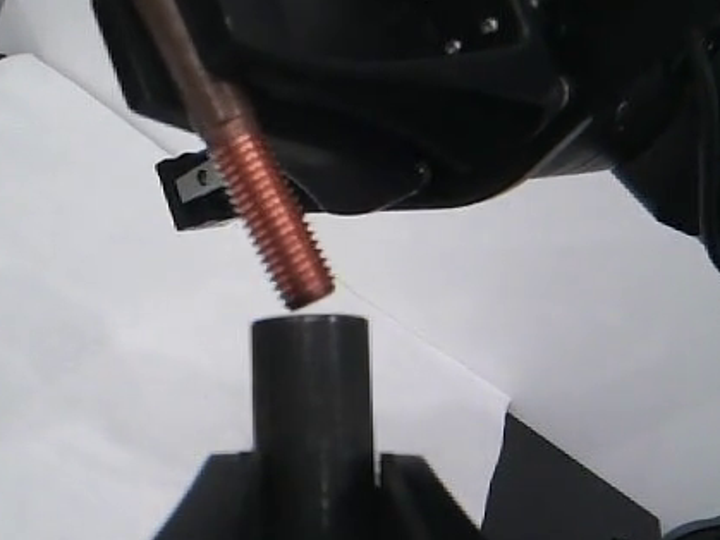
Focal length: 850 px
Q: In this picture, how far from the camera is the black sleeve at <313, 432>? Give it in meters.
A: 0.118
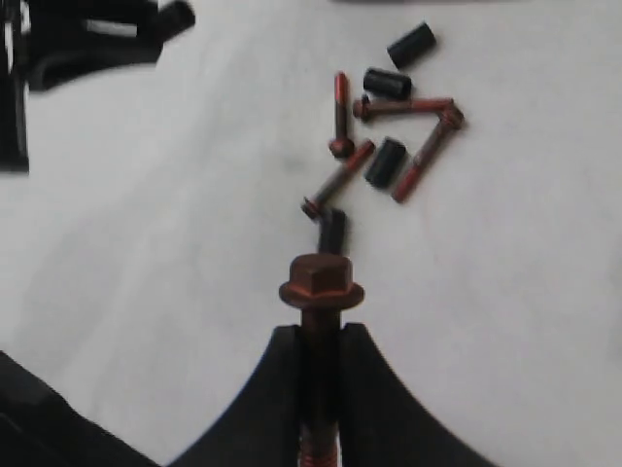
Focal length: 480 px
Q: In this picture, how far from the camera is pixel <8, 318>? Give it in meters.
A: 0.504
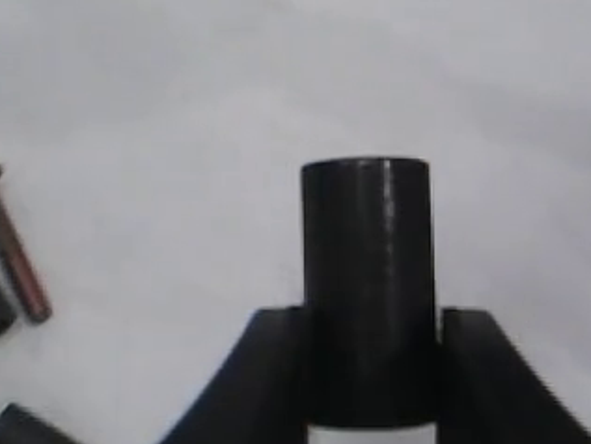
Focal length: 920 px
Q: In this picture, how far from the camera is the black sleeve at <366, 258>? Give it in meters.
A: 0.120
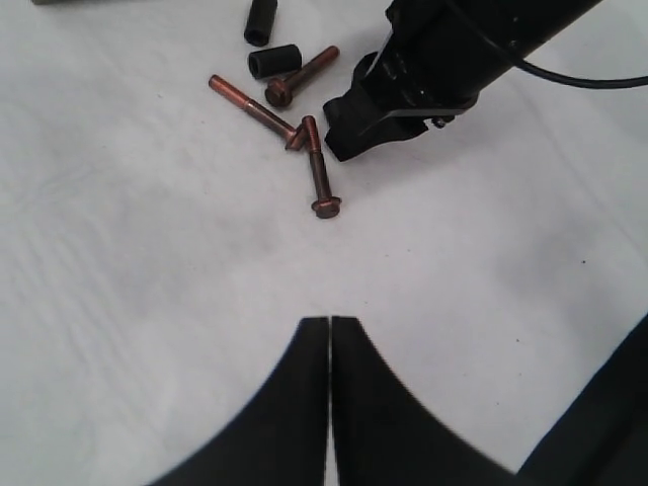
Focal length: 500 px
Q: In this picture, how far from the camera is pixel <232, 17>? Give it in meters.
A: 0.362
